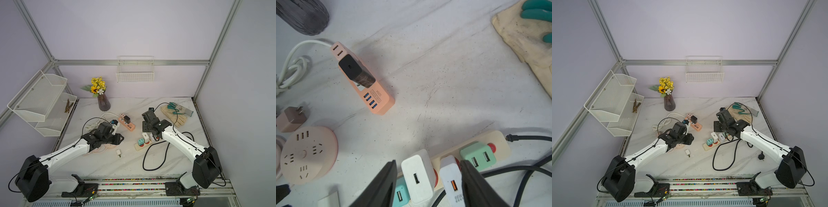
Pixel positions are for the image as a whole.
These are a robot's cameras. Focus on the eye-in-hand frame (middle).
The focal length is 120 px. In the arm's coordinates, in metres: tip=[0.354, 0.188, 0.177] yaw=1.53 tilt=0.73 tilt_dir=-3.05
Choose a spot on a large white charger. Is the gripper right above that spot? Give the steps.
Large white charger: pixel (417, 177)
Spot straight below the gripper: (436, 147)
Offset right in the picture ≈ -0.025 m
Offset up in the picture ≈ -0.031 m
Picture right, in the arm's axes = (cos(yaw), sin(yaw)) = (cos(1.53), sin(1.53)) = (0.041, 0.999)
Picture up, in the arm's axes = (-sin(yaw), cos(yaw)) = (-0.999, 0.041)
Move = offset right * picture right + offset up * picture up = -0.025 * (0.041, 0.999) + (-0.031) * (-0.999, 0.041) = (0.030, -0.026) m
Goal = tip + move = (0.354, 0.188) + (0.030, -0.026) = (0.384, 0.162) m
Length of the move = sqrt(0.030^2 + (-0.026)^2) = 0.040 m
Lined up (within 0.02 m)? 0.040 >= 0.02, so no
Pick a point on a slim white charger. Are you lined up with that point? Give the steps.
Slim white charger: pixel (450, 172)
Spot straight below the gripper: (436, 147)
Offset right in the picture ≈ 0.023 m
Offset up in the picture ≈ -0.024 m
Picture right, in the arm's axes = (cos(yaw), sin(yaw)) = (cos(1.53), sin(1.53)) = (0.041, 0.999)
Picture up, in the arm's axes = (-sin(yaw), cos(yaw)) = (-0.999, 0.041)
Move = offset right * picture right + offset up * picture up = 0.023 * (0.041, 0.999) + (-0.024) * (-0.999, 0.041) = (0.025, 0.022) m
Goal = tip + move = (0.354, 0.188) + (0.025, 0.022) = (0.379, 0.210) m
Length of the move = sqrt(0.025^2 + 0.022^2) = 0.033 m
Lined up (within 0.02 m)? 0.033 >= 0.02, so no
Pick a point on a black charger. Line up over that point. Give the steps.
Black charger: pixel (351, 69)
Spot straight below the gripper: (436, 147)
Offset right in the picture ≈ -0.154 m
Offset up in the picture ≈ 0.134 m
Picture right, in the arm's axes = (cos(yaw), sin(yaw)) = (cos(1.53), sin(1.53)) = (0.041, 0.999)
Picture up, in the arm's axes = (-sin(yaw), cos(yaw)) = (-0.999, 0.041)
Move = offset right * picture right + offset up * picture up = -0.154 * (0.041, 0.999) + 0.134 * (-0.999, 0.041) = (-0.140, -0.148) m
Goal = tip + move = (0.354, 0.188) + (-0.140, -0.148) = (0.214, 0.040) m
Length of the move = sqrt((-0.140)^2 + (-0.148)^2) = 0.204 m
Lined up already (within 0.02 m)? 0.204 >= 0.02, so no
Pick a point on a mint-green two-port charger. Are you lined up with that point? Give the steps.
Mint-green two-port charger: pixel (478, 156)
Spot straight below the gripper: (436, 147)
Offset right in the picture ≈ 0.064 m
Offset up in the picture ≈ -0.003 m
Picture right, in the arm's axes = (cos(yaw), sin(yaw)) = (cos(1.53), sin(1.53)) = (0.041, 0.999)
Picture up, in the arm's axes = (-sin(yaw), cos(yaw)) = (-0.999, 0.041)
Move = offset right * picture right + offset up * picture up = 0.064 * (0.041, 0.999) + (-0.003) * (-0.999, 0.041) = (0.006, 0.064) m
Goal = tip + move = (0.354, 0.188) + (0.006, 0.064) = (0.360, 0.252) m
Length of the move = sqrt(0.006^2 + 0.064^2) = 0.064 m
Lined up (within 0.02 m)? 0.064 >= 0.02, so no
